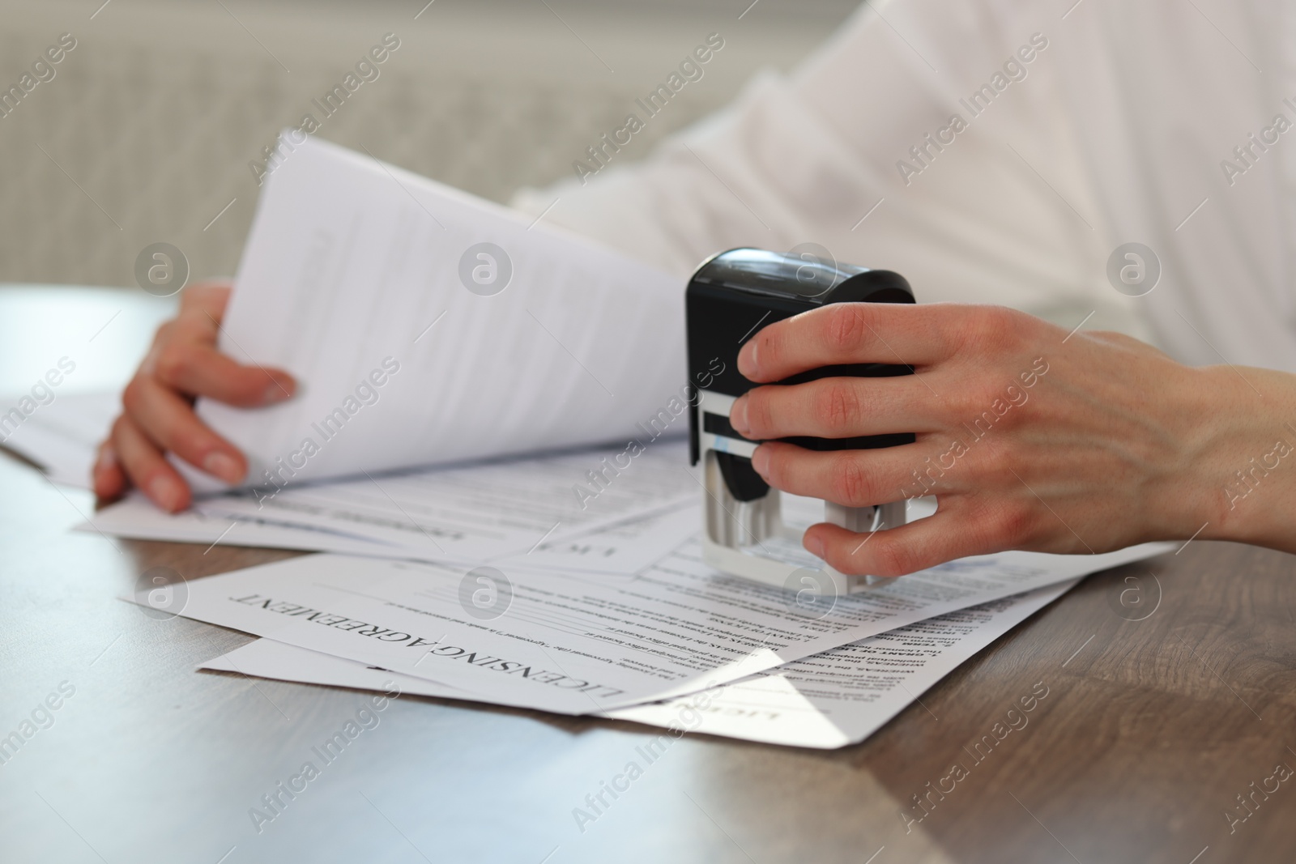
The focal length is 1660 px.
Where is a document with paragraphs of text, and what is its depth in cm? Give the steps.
Position in the image: (594, 618)
Edges: (181, 610), (1161, 548)
Size in the image = sqrt((1161 - 181)**2 + (610 - 548)**2) = 982 px
Physical size ~ 30.2 cm
Distance = focal length * physical size / size in the image = 1660 * 30.2 / 982 = 51.1 cm
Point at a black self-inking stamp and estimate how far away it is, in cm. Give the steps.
Position in the image: (719, 384)
Edges: (766, 580), (774, 254)
Size in the image = sqrt((774 - 766)**2 + (580 - 254)**2) = 326 px
Physical size ~ 10.4 cm
Distance = focal length * physical size / size in the image = 1660 * 10.4 / 326 = 53.0 cm
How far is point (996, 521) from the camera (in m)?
0.510
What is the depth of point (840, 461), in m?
0.505
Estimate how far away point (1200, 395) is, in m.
0.534
